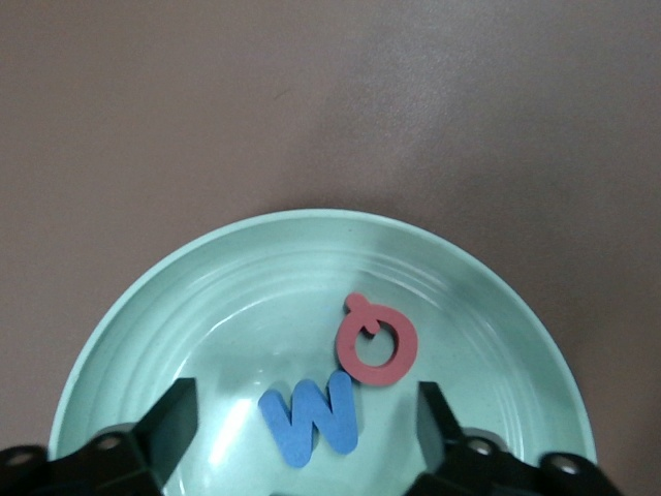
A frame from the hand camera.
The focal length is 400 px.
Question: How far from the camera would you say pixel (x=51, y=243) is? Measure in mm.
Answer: about 182 mm

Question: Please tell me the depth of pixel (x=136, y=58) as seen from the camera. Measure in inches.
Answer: about 7.3 in

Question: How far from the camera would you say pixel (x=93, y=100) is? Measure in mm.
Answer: about 185 mm

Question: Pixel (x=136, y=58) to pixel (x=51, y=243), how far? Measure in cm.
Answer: about 9.4 cm

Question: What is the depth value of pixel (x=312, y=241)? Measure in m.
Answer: about 0.162 m

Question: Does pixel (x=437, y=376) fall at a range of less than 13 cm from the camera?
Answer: no

